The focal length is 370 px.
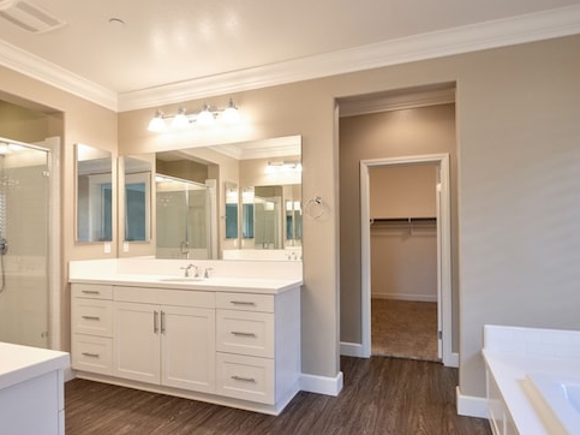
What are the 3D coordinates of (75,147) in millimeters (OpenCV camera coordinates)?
(-1855, -602, 3200)

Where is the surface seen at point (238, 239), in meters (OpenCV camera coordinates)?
(-0.45, 0.20, 3.20)

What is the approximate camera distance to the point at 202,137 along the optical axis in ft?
10.9

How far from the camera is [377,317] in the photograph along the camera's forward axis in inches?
213

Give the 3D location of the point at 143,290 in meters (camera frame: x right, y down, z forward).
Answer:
(-1.12, 0.56, 2.81)

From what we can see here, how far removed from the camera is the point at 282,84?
10.0 feet

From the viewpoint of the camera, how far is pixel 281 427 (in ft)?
7.57

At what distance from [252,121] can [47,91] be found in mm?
1658

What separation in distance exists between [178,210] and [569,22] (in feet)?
10.3

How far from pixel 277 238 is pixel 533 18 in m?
2.25

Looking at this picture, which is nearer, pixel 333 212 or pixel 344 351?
pixel 333 212

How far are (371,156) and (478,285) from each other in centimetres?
170

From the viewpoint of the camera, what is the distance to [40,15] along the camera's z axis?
90.3 inches

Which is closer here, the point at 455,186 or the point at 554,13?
the point at 554,13

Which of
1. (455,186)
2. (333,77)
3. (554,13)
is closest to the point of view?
(554,13)

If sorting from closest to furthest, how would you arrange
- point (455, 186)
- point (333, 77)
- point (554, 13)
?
point (554, 13) < point (333, 77) < point (455, 186)

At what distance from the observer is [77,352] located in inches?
120

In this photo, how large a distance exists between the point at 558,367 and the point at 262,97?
274 centimetres

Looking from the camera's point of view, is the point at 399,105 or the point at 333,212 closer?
the point at 333,212

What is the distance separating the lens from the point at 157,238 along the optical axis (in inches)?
137

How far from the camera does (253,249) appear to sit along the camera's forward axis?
314cm

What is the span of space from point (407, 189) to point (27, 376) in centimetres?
650

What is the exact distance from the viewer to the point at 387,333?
14.9ft
